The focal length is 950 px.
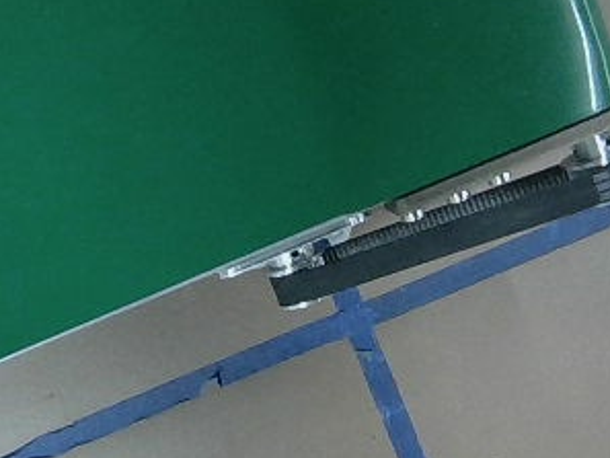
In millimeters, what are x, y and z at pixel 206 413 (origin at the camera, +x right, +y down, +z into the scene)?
(-38, 71, 361)

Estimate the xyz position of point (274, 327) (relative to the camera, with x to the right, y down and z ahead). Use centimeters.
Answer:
(-1.2, 3.7, 36.0)

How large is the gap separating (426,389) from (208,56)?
0.165 metres

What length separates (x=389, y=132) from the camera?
279mm

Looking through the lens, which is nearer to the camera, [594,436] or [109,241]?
[109,241]

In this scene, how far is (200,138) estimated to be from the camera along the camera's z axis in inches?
10.96

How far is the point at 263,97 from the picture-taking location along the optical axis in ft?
0.913

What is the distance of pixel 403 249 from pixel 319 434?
9.8 cm

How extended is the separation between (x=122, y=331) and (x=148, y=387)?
2.4 cm

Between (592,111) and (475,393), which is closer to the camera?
(592,111)

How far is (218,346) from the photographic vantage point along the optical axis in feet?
1.175

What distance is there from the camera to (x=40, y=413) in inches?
13.86

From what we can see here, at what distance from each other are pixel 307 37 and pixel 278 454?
169mm

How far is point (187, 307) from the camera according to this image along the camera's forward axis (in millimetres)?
355

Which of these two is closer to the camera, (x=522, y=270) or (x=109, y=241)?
(x=109, y=241)

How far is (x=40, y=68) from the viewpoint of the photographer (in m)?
0.272

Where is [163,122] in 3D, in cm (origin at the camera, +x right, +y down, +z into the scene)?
(-4.2, -3.1, 27.7)

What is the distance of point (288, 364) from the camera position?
0.363 m

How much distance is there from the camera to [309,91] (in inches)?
10.95

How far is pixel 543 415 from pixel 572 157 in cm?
12.5

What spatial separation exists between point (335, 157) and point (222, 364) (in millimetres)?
115
